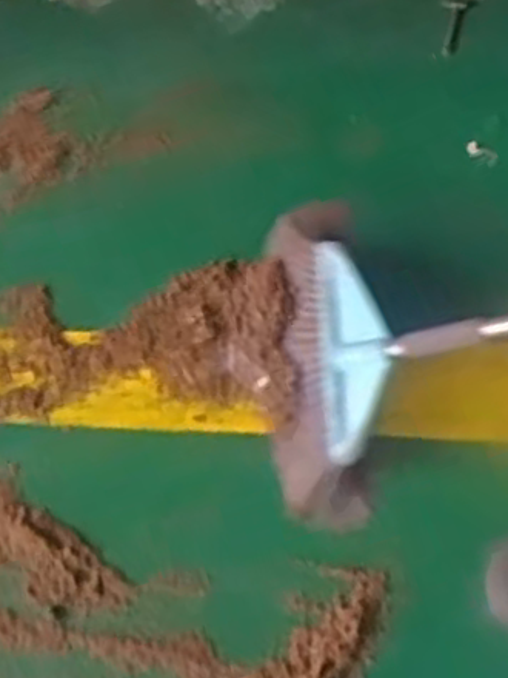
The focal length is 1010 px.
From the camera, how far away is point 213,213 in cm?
136.3

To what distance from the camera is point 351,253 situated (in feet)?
4.120

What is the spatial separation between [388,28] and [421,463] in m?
0.625

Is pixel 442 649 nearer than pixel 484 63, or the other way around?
pixel 442 649

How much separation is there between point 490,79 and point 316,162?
0.283 m

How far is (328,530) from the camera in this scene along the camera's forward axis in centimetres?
120.7

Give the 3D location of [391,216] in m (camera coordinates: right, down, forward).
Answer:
(0.179, -0.159, 1.297)

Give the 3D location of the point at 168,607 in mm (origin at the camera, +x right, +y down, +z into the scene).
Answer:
(-95, 300, 1197)

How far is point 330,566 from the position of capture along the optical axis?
1192mm

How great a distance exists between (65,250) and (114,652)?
0.503 m

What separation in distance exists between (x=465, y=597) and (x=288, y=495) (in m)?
0.229

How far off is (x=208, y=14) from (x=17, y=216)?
402 mm

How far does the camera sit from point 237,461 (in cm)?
124.0

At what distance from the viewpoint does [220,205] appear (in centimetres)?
136.2

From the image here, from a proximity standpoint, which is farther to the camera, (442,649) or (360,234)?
(360,234)

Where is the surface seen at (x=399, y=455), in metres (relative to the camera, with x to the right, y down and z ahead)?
(0.173, 0.136, 1.219)

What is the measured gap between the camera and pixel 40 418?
1.284 meters

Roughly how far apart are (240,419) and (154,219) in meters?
0.305

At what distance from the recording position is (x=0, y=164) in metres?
1.413

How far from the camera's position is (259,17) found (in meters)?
1.431

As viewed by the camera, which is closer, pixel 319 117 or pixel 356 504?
pixel 356 504
